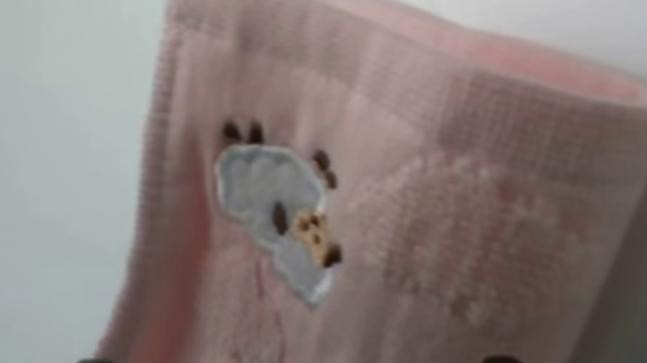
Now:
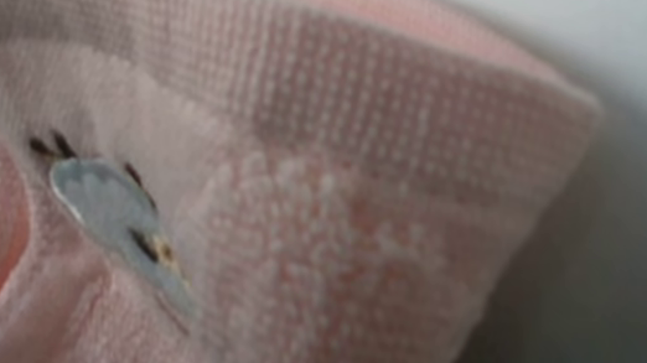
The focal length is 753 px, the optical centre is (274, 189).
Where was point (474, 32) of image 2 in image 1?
[575, 75]
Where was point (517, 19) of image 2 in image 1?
[607, 65]
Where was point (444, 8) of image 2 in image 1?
[552, 57]
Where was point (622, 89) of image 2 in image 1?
out of view
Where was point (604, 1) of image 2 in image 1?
out of view
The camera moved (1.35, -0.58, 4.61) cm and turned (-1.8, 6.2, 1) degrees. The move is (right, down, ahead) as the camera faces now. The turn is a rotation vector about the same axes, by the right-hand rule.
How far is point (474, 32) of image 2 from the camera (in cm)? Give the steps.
Same point in image 1: (575, 75)
Lens distortion: small
Without the rotation = (575, 75) rotated by (1.8, -6.2, -1) degrees = (483, 51)
Parallax in y = 51 - 32 = 19 px
Pixels from centre = 51 - 189 = -138 px
Depth = (focal length · move down - pixels from centre · move ahead) / parallax = (753 · (-0.58) - (-138) · 4.61) / 19 = (-436.74 - (-636.18)) / 19 = 199.44 / 19 = 10.5 cm
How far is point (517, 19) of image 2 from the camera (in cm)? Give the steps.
Same point in image 1: (607, 65)
Lens distortion: small
Without the rotation = (607, 65) rotated by (1.8, -6.2, -1) degrees = (513, 41)
Parallax in y = 41 - 19 = 22 px
Pixels from centre = 41 - 189 = -148 px
Depth = (focal length · move down - pixels from centre · move ahead) / parallax = (753 · (-0.58) - (-148) · 4.61) / 22 = (-436.74 - (-682.28)) / 22 = 245.54 / 22 = 11.2 cm
